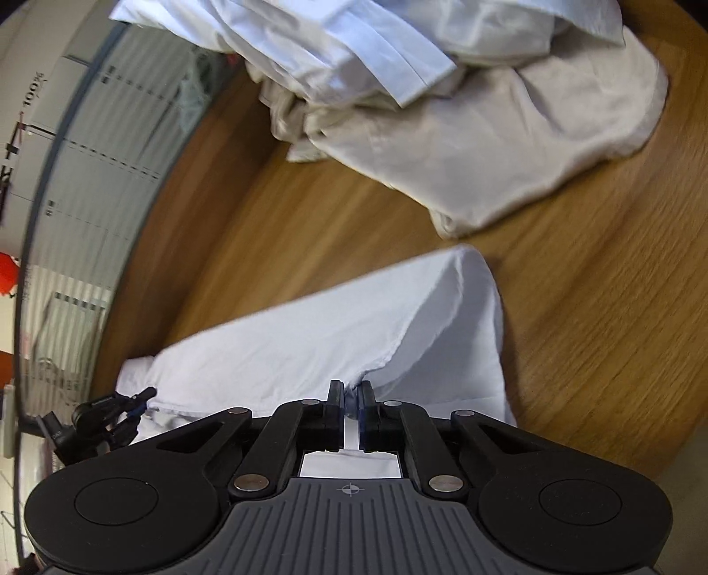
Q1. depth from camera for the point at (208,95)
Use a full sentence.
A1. The point at (208,95) sits 398 mm from the camera.

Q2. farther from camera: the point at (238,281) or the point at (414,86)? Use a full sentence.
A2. Between the point at (238,281) and the point at (414,86), the object deeper in the scene is the point at (238,281).

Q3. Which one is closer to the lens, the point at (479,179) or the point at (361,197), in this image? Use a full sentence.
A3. Looking at the point at (479,179) and the point at (361,197), the camera sits closer to the point at (479,179).

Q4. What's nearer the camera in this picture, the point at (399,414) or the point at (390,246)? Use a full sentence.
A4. In the comparison between the point at (399,414) and the point at (390,246), the closer to the camera is the point at (399,414).

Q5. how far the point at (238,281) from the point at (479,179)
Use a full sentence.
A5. The vector from the point at (238,281) to the point at (479,179) has a length of 330 mm.

